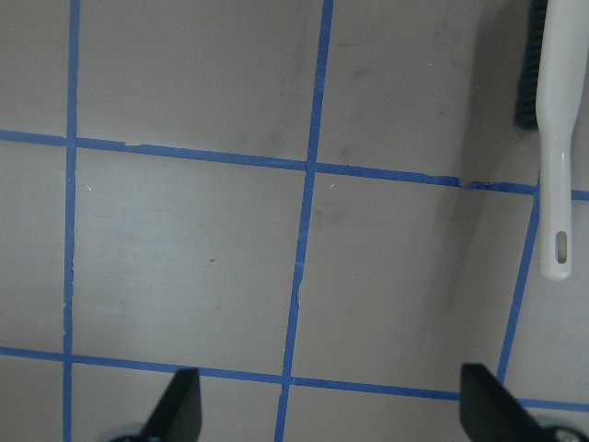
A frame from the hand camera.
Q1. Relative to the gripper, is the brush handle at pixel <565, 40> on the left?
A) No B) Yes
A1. A)

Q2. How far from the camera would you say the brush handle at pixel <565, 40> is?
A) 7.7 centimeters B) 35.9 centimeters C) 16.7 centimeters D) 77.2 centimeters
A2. B)

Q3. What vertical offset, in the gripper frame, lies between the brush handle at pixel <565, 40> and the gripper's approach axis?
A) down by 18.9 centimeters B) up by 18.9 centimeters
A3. B)

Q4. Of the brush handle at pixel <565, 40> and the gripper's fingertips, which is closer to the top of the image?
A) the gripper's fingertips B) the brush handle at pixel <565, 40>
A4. B)

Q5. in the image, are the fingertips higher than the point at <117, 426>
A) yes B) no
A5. A)

